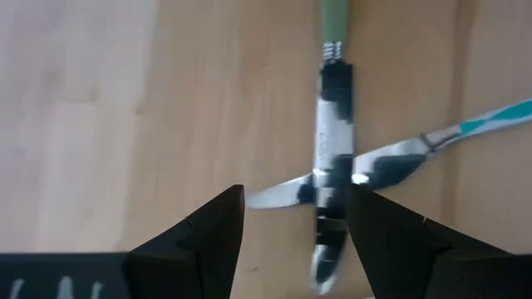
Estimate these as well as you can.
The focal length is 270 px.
Please report the left/right offset of the teal-and-white striped handle at x=514, y=115 from the gripper.
=> 0.096m right
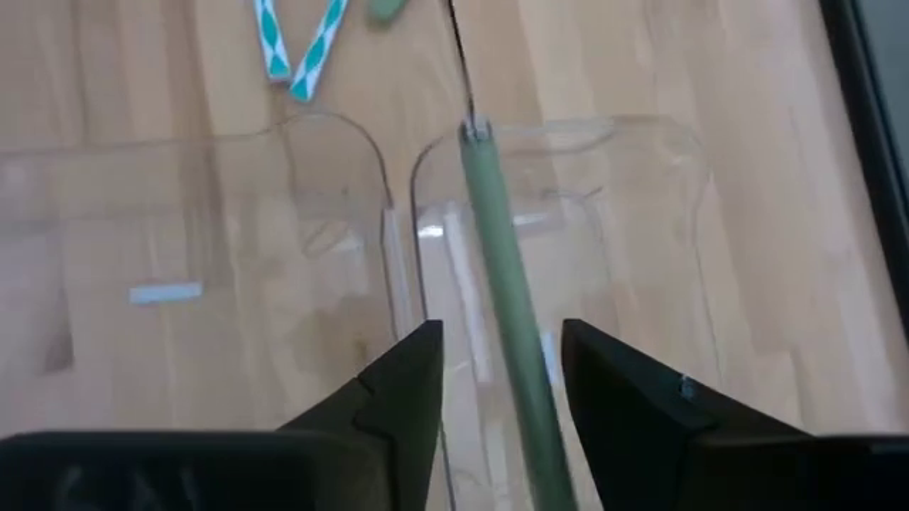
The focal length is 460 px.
Please report the left/right offset of the teal-and-white striped strip at x=320, y=48 from the gripper.
=> 0.106m left
